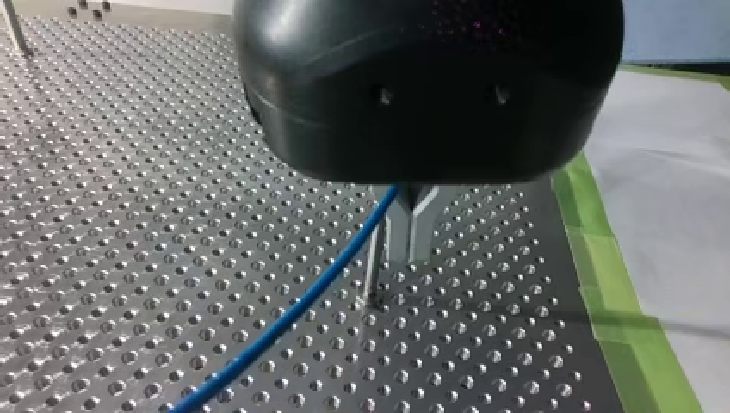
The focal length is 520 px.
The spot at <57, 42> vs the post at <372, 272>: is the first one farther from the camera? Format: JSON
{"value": true}
